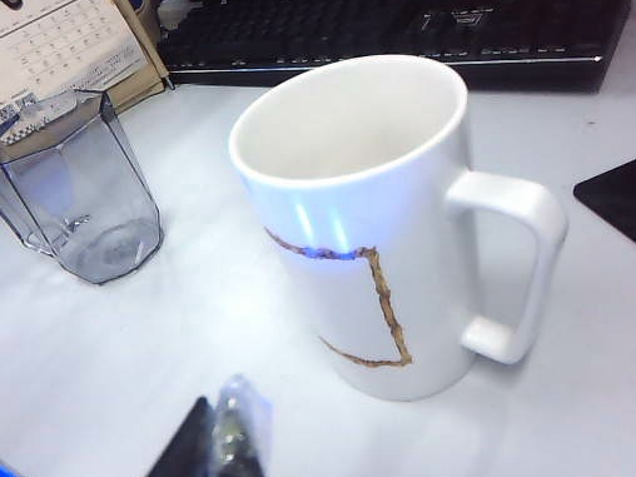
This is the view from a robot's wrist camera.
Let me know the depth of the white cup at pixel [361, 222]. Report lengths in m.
Around 0.173 m.

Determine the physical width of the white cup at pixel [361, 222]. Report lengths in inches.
Around 3.1 in.

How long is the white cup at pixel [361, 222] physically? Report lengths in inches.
Around 4.9 in.

